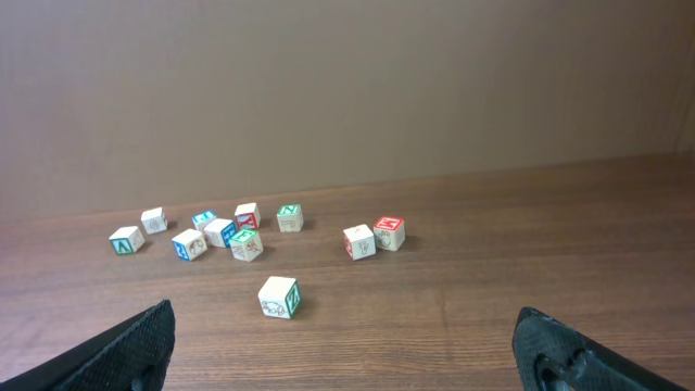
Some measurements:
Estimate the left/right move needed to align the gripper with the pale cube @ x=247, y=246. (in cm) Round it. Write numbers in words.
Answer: Thirteen centimetres left
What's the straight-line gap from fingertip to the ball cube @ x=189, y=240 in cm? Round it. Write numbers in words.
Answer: Forty-four centimetres
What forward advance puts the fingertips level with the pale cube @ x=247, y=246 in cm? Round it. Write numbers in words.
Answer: Thirty-one centimetres
